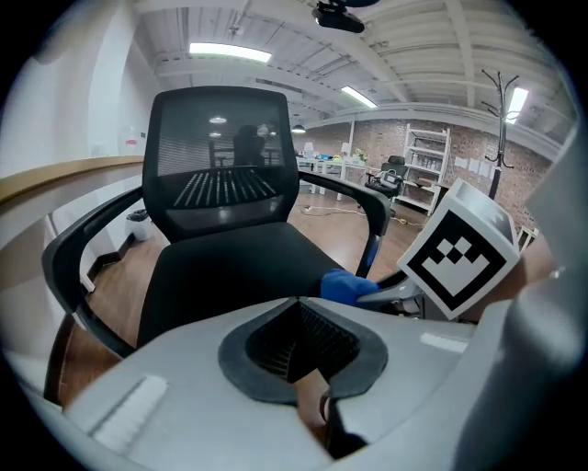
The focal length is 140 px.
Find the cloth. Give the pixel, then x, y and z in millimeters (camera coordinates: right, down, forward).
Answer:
[344,288], at (80, 91, 202)

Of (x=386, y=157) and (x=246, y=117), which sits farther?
(x=386, y=157)

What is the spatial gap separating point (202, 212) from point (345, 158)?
2971 mm

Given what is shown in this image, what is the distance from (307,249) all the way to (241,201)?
0.878ft

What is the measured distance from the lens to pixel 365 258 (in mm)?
297

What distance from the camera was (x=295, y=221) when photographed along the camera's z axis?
5.584ft

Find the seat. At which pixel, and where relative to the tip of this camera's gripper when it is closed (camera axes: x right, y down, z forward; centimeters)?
(231, 268), offset (-17.0, 4.2, 22.2)

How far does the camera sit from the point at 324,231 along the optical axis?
1.51 metres

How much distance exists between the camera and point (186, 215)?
0.36m

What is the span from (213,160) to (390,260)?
143.8 cm

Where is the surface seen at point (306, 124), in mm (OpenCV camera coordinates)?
(510, -4469, 4985)

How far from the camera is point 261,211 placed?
1.628 feet

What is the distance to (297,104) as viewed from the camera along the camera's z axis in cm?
386.1

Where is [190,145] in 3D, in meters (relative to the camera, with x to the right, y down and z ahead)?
(-0.308, -0.254, 0.317)

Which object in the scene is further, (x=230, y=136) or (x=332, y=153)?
(x=332, y=153)

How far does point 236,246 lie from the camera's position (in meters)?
0.41

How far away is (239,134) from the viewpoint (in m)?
0.38

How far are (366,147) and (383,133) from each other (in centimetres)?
74.2

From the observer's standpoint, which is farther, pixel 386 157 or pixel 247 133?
pixel 386 157
